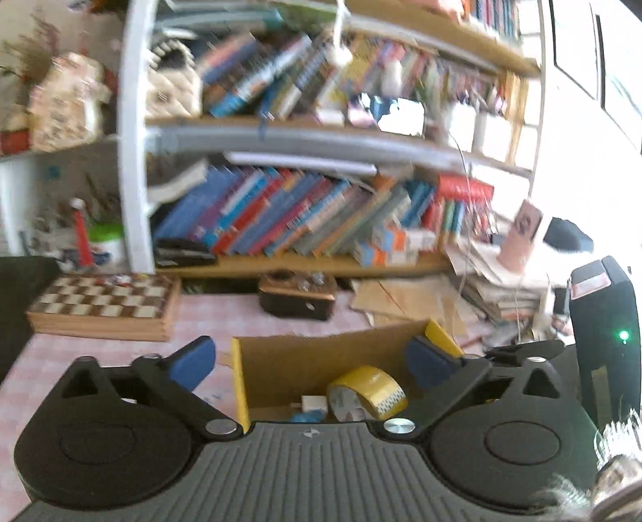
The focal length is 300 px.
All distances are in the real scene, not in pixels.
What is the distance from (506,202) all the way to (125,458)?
102.2 centimetres

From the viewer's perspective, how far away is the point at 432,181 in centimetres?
72.7

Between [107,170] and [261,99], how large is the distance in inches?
18.78

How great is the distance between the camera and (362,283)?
0.649 metres

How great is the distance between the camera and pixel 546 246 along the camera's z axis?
3.224ft

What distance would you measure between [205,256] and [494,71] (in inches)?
34.35

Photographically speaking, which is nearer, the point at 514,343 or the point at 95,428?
the point at 95,428

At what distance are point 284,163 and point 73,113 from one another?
1.378 ft

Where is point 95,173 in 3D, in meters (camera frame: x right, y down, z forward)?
(-0.610, -0.244, 0.633)

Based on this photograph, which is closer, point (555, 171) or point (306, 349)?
point (306, 349)

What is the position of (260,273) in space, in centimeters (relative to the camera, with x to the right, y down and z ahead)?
(-11.9, 2.5, 59.3)

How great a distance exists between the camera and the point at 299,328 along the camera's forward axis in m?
0.500

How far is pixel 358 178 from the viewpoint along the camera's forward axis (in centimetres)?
63.8

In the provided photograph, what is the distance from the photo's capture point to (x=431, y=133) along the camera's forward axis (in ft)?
1.794

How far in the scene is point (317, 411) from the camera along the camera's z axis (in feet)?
1.037

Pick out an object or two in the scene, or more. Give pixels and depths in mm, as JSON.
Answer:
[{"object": "tape roll", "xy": [367, 392], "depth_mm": 283}, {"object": "wooden chessboard", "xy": [104, 300], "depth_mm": 408}, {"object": "brown radio-like case", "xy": [297, 295], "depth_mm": 501}, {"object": "box", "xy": [321, 362], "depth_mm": 323}]

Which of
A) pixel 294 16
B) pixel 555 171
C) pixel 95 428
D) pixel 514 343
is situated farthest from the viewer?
pixel 555 171

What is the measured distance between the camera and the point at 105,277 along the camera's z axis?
0.472m
